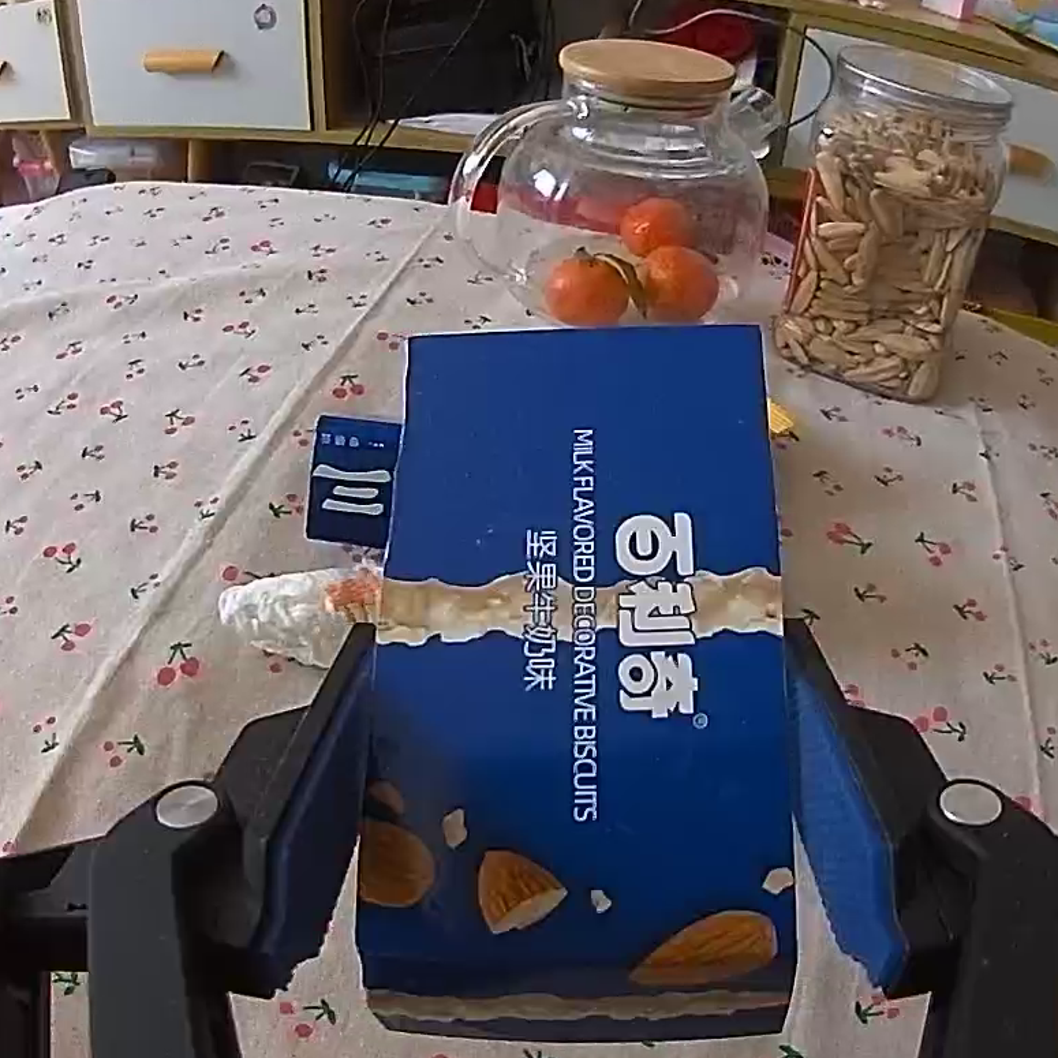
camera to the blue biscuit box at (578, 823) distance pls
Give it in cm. About 8.9 centimeters from the camera.
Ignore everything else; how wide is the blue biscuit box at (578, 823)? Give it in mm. Best guess: 50 millimeters.
